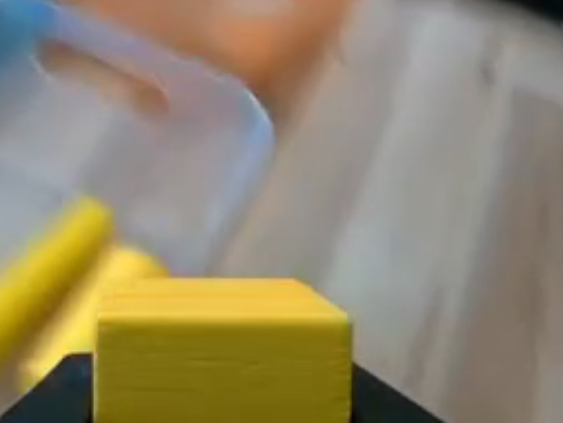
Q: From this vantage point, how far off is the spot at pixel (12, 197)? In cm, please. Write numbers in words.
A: twenty-nine centimetres
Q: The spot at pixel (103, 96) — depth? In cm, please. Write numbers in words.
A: thirty-five centimetres
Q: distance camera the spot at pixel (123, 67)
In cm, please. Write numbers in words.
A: twenty-six centimetres
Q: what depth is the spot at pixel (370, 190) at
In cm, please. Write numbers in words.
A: thirty-six centimetres
